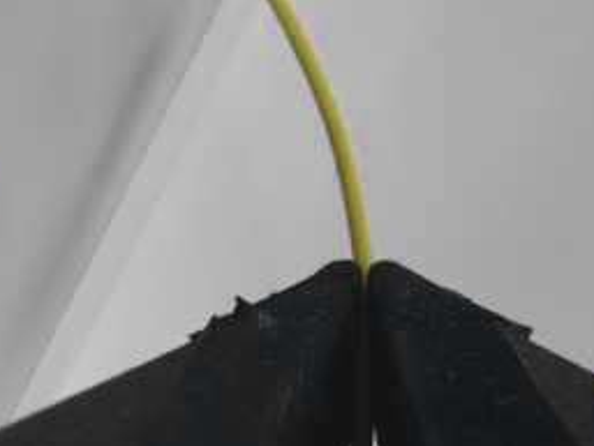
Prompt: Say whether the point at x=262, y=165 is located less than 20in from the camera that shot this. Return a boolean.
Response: True

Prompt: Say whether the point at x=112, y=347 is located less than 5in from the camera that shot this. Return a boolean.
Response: False

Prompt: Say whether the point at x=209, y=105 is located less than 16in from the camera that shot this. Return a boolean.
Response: True

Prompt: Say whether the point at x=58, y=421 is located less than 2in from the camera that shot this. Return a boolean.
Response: False

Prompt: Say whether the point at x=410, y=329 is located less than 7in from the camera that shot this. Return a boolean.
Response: True

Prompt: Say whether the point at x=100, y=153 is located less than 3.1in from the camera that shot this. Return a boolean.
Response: False

